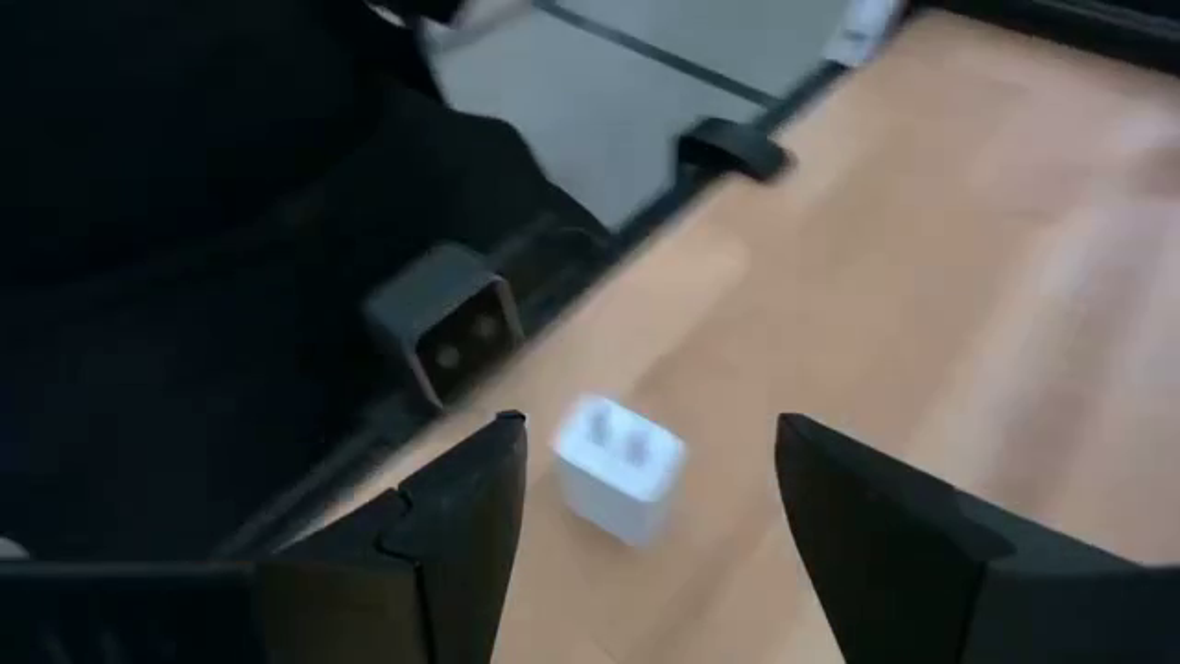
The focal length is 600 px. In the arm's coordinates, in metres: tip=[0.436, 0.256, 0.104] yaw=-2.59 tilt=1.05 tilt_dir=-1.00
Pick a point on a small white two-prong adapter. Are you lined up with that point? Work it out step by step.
Small white two-prong adapter: at (620, 469)
Where the gripper would land if it went straight down: (635, 597)
Offset right in the image ≈ -0.004 m
Offset up in the image ≈ 0.021 m
Image right, in the arm's axes = (cos(yaw), sin(yaw)) = (cos(-2.59), sin(-2.59)) = (-0.852, -0.524)
Image up, in the arm's axes = (-sin(yaw), cos(yaw)) = (0.524, -0.852)
Move = offset right × image right + offset up × image up = -0.004 × (-0.852, -0.524) + 0.021 × (0.524, -0.852) = (0.014, -0.016) m
Goal = tip + move = (0.436, 0.256) + (0.014, -0.016) = (0.450, 0.240) m
Length of the move = √(0.014² + (-0.016)²) = 0.021 m
Lined up (within 0.02 m)? 0.021 ≥ 0.02, so no
